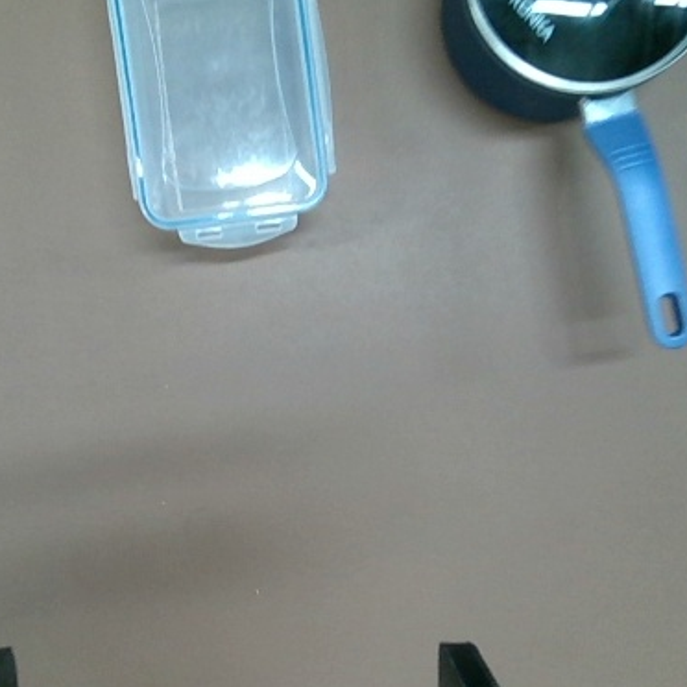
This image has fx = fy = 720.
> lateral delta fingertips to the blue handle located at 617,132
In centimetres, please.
right 23.7
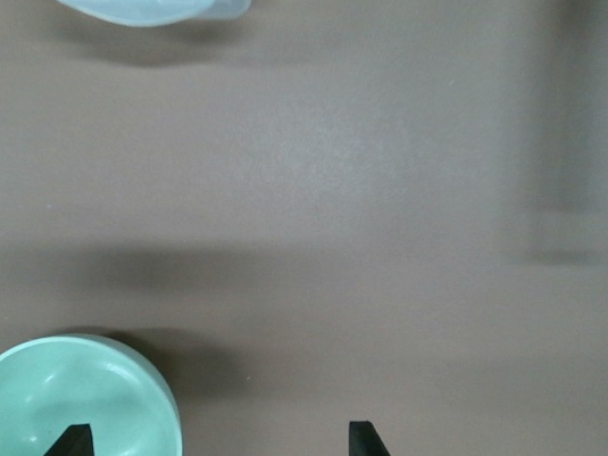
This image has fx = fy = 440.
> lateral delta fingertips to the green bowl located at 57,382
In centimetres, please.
left 12.1
